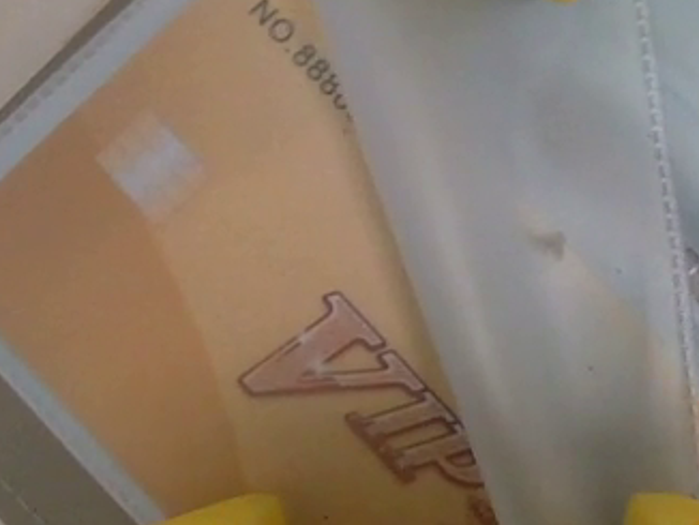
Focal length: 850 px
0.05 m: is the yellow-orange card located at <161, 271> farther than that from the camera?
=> yes
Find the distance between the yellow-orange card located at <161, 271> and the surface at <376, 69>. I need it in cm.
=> 3.7 cm
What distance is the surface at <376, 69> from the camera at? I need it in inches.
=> 3.9 in
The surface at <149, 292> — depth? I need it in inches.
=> 4.3 in
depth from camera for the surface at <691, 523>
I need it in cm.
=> 7.9 cm
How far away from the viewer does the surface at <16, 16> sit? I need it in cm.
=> 11.8 cm
